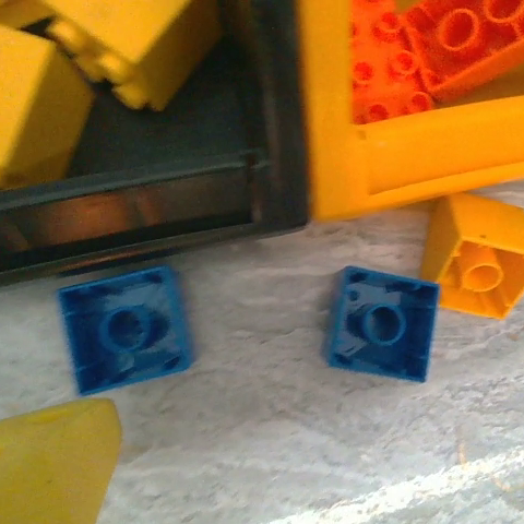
The blue brick at pixel column 124, row 329 is fixed in place; which horizontal direction should the yellow-orange brick at pixel column 484, row 253 be shifted to reach it? Format: JSON
Answer: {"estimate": "left"}
Which way across the photo must the yellow-orange brick at pixel column 484, row 253 be dragged so that it reaches the black bin at pixel column 132, row 202? Answer right or left. Format: JSON
Answer: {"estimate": "left"}
Which direction, right or left, takes the gripper farther from the orange bin at pixel column 460, row 137? Format: JSON
Answer: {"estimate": "left"}
On screen, relative to the orange bin at pixel column 460, row 137, is the blue brick at pixel column 124, row 329 up or down? Format: JSON
Answer: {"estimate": "down"}
